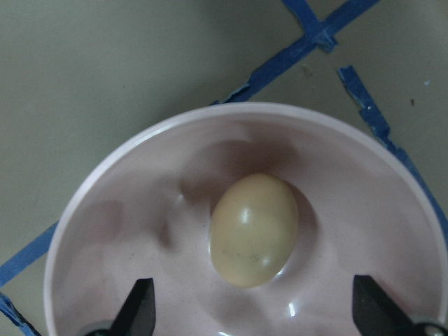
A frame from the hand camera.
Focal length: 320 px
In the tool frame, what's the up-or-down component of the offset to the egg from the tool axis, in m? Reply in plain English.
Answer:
0.033 m up.
